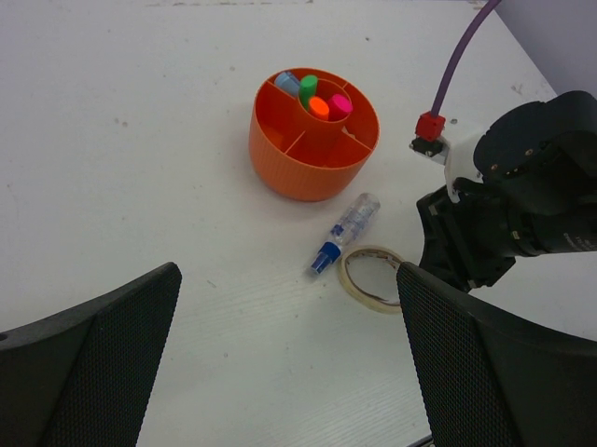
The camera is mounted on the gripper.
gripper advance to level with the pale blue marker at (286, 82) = 32.1 cm.
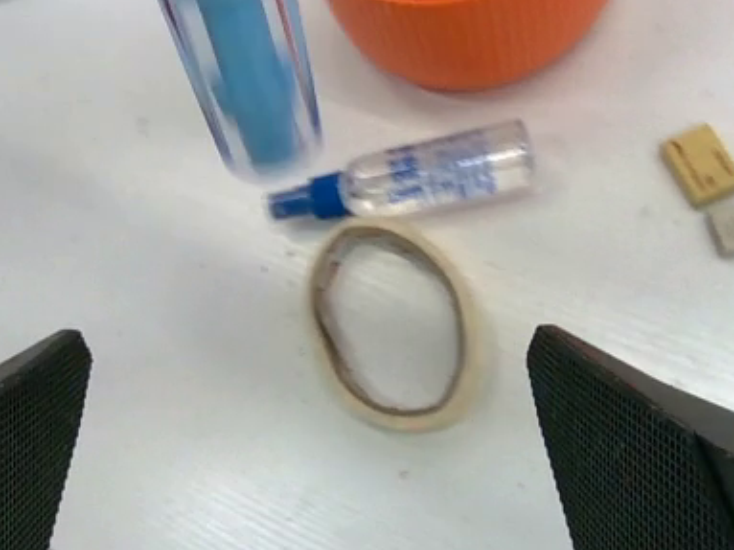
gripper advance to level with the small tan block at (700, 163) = 15.4 cm.
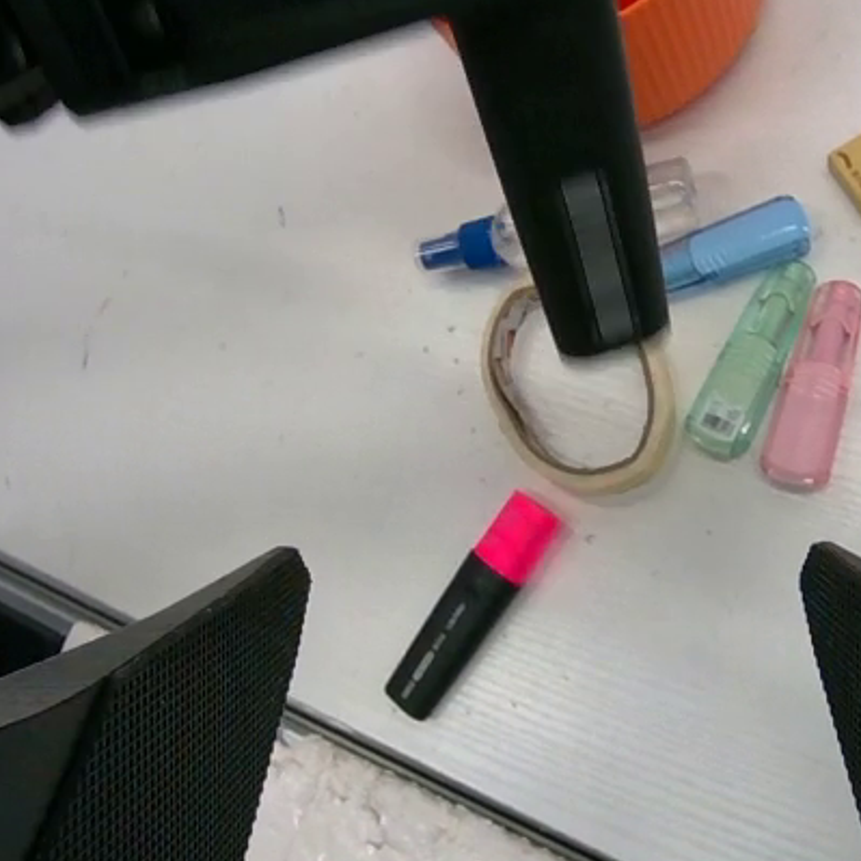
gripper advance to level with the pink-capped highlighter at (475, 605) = 9.4 cm.
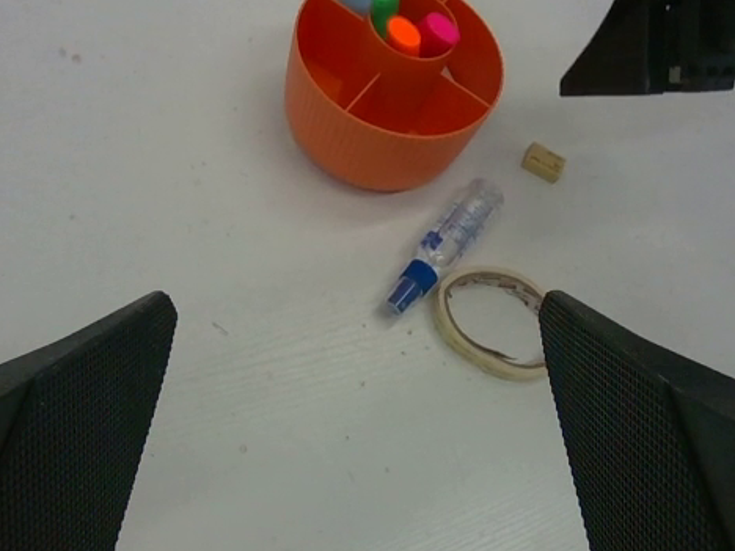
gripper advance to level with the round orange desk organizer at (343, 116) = 22.9 cm.
